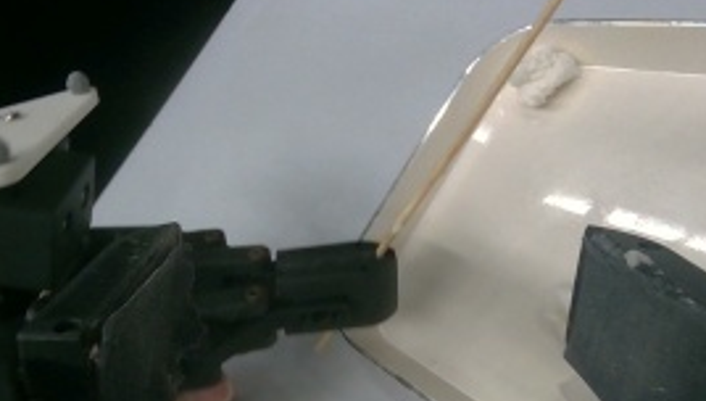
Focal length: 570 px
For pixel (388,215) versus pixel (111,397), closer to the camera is pixel (111,397).
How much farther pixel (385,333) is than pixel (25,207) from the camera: 78 mm.
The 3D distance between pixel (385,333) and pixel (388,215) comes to 49 mm.
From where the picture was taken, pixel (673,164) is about 192 mm away.
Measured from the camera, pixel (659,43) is 206 mm away.
